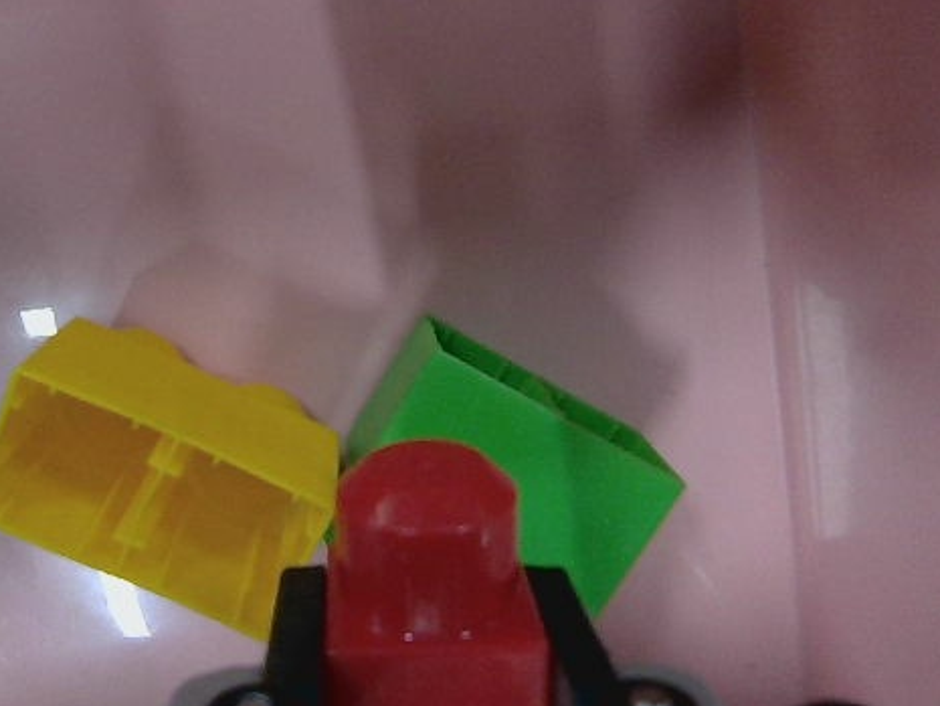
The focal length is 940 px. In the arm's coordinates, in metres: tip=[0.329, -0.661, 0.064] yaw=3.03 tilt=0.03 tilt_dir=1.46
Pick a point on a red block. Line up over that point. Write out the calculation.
Red block: pixel (437, 644)
Spot straight below the gripper: (423, 623)
Error right in the picture ~ 0.001 m
Error up in the picture ~ 0.013 m (measured parallel to the ground, though from here the point appears below the landing spot)
Picture right, in the arm's axes = (cos(yaw), sin(yaw)) = (cos(3.03), sin(3.03)) = (-0.994, 0.111)
Picture up, in the arm's axes = (-sin(yaw), cos(yaw)) = (-0.111, -0.994)
Move = error right * picture right + error up * picture up = 0.001 * (-0.994, 0.111) + 0.013 * (-0.111, -0.994) = (-0.002, -0.013) m
New position = tip + move = (0.329, -0.661) + (-0.002, -0.013) = (0.327, -0.674) m
Distance to move = sqrt((-0.002)**2 + (-0.013)**2) = 0.013 m
Already lined up (within 0.02 m)? 0.013 < 0.02, so yes
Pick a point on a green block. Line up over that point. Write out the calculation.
Green block: pixel (599, 488)
Spot straight below the gripper: (423, 623)
Error right in the picture ~ 0.039 m
Error up in the picture ~ 0.009 m
Picture right, in the arm's axes = (cos(yaw), sin(yaw)) = (cos(3.03), sin(3.03)) = (-0.994, 0.111)
Picture up, in the arm's axes = (-sin(yaw), cos(yaw)) = (-0.111, -0.994)
Move = error right * picture right + error up * picture up = 0.039 * (-0.994, 0.111) + 0.009 * (-0.111, -0.994) = (-0.040, -0.005) m
New position = tip + move = (0.329, -0.661) + (-0.040, -0.005) = (0.289, -0.666) m
Distance to move = sqrt((-0.040)**2 + (-0.005)**2) = 0.040 m
Already lined up (within 0.02 m)? 0.040 >= 0.02, so no
